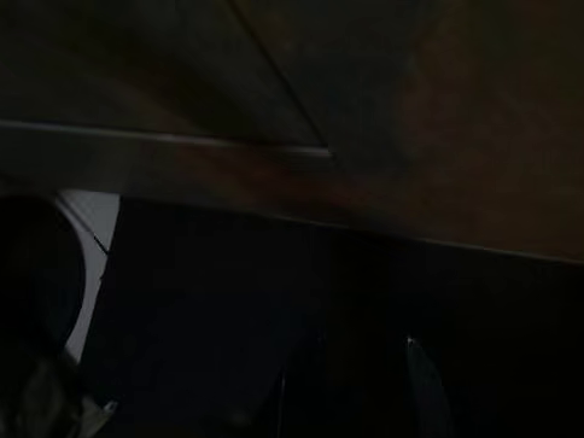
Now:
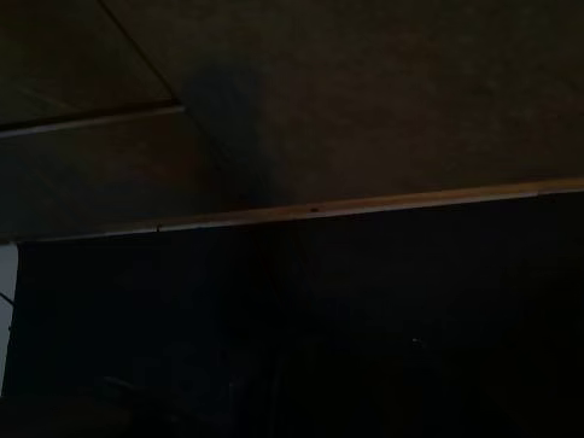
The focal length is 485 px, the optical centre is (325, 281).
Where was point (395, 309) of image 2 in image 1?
[501, 370]
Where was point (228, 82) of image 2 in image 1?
[394, 143]
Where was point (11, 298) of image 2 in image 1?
[106, 248]
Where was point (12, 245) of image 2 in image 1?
[116, 196]
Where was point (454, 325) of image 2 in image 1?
[566, 406]
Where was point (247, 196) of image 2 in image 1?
[368, 217]
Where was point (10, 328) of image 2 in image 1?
[101, 278]
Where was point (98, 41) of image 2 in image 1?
[253, 89]
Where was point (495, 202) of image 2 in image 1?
out of view
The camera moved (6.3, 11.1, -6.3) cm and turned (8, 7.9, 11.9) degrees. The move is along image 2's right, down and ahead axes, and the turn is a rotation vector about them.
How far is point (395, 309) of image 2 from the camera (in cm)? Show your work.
Match in image 1: (501, 370)
Lens distortion: small
Without the rotation = (501, 370) rotated by (-8, -7.9, -11.9) degrees = (454, 405)
Shift in y = 405 − 309 = 96 px
Pixels from centre = 405 − 281 = 124 px
Depth = (focal length × move down − pixels from centre × move ahead) ÷ shift = (485 × 11.1 − 124 × (-6.3)) ÷ 96 = (5383.5 − (-781.2)) ÷ 96 = 6164.7 ÷ 96 = 64.2 cm
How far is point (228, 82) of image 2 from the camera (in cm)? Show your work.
Match in image 1: (394, 143)
Lens distortion: small
Without the rotation = (394, 143) rotated by (-8, -7.9, -11.9) degrees = (304, 210)
Shift in y = 210 − 82 = 128 px
Pixels from centre = 210 − 281 = -71 px
Depth = (focal length × move down − pixels from centre × move ahead) ÷ shift = (485 × 11.1 − (-71) × (-6.3)) ÷ 128 = (5383.5 − 447.3) ÷ 128 = 4936.2 ÷ 128 = 38.6 cm
